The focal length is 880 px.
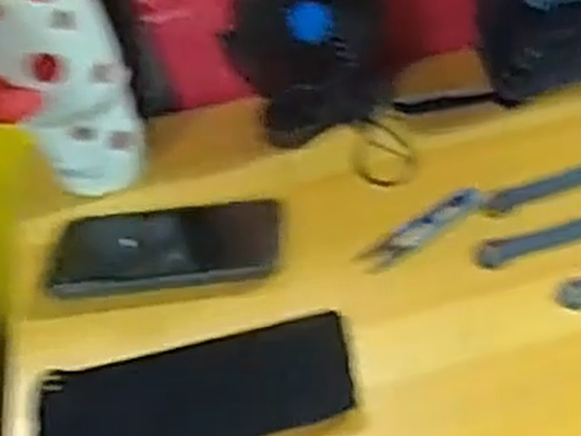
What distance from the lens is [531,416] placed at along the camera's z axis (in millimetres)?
526

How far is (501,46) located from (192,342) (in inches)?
13.29

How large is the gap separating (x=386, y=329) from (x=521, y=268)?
0.107 m

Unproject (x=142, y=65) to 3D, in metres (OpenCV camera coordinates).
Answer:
(-0.113, -0.122, 0.772)

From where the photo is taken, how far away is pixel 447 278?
1.996 feet

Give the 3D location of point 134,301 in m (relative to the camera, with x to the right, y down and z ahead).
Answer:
(-0.106, 0.061, 0.660)

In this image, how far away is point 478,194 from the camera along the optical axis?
64.7 centimetres

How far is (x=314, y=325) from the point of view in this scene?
1.959 feet

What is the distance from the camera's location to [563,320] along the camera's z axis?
1.840ft

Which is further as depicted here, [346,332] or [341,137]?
[341,137]

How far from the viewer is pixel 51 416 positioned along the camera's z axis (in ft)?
1.941

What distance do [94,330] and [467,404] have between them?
0.263 metres

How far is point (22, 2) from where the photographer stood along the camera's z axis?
62.5 centimetres

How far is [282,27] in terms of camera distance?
0.689 meters

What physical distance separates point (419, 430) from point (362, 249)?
0.506 feet

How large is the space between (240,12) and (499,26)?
200mm

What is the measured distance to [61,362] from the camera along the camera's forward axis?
2.040 ft

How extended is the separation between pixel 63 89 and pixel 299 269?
20.2 cm

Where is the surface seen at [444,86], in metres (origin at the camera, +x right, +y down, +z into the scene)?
(0.134, -0.114, 0.759)

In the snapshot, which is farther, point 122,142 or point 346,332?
point 122,142

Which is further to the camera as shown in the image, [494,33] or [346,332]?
[494,33]
